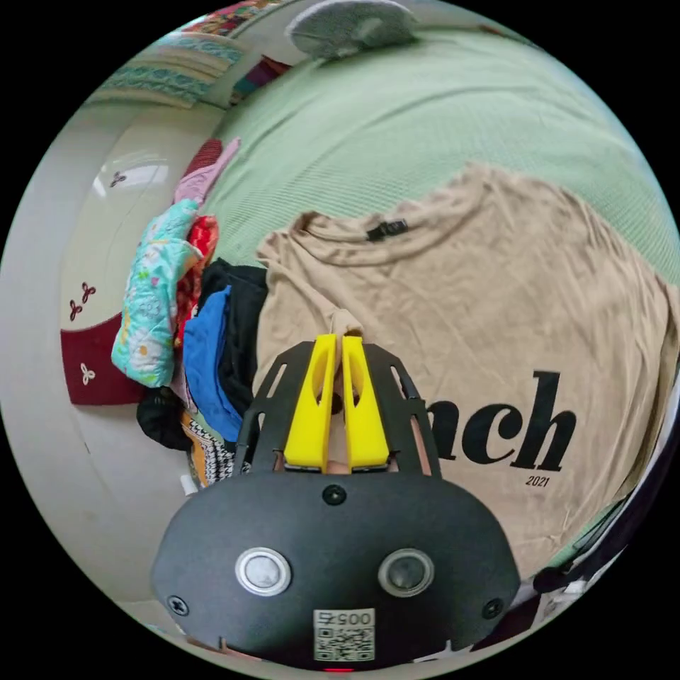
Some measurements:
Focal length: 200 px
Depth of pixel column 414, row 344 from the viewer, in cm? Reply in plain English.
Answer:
Pixel column 414, row 344 appears at a camera distance of 17.7 cm.
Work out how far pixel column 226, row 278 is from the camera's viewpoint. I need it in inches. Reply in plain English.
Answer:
The estimated depth of pixel column 226, row 278 from the camera is 13.0 in.
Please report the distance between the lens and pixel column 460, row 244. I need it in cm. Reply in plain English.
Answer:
Along the camera's viewing axis, pixel column 460, row 244 is 14.3 cm out.
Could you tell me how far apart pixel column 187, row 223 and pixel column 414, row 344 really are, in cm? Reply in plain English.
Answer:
Going straight from pixel column 187, row 223 to pixel column 414, row 344 covers 70.4 cm.
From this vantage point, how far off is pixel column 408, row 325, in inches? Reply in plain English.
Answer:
Pixel column 408, row 325 has a depth from the camera of 7.0 in.
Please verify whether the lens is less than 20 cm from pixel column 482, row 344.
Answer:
Yes
